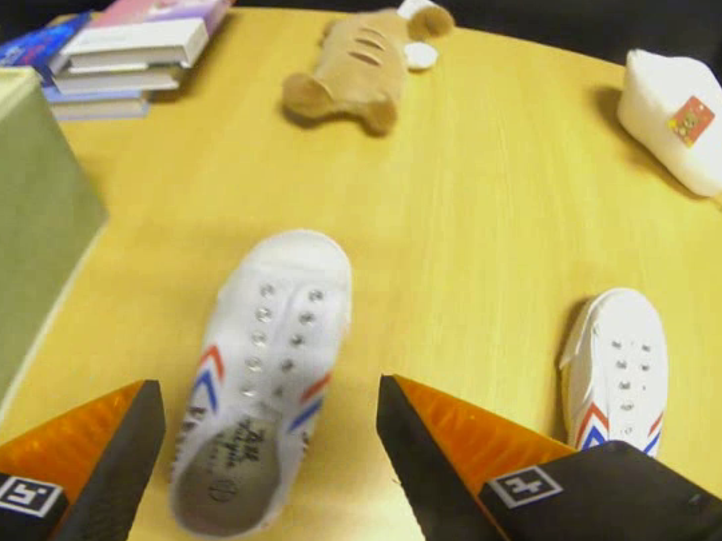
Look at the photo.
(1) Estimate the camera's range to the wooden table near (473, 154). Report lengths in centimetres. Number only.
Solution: 40.6
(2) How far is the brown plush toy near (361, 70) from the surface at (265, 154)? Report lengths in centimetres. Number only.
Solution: 13.5
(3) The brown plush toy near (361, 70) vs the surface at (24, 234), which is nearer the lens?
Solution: surface at (24, 234)
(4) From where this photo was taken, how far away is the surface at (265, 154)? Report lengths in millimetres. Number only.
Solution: 392
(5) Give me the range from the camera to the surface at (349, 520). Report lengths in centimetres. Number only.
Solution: 22.7
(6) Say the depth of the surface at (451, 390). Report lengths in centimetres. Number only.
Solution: 28.4
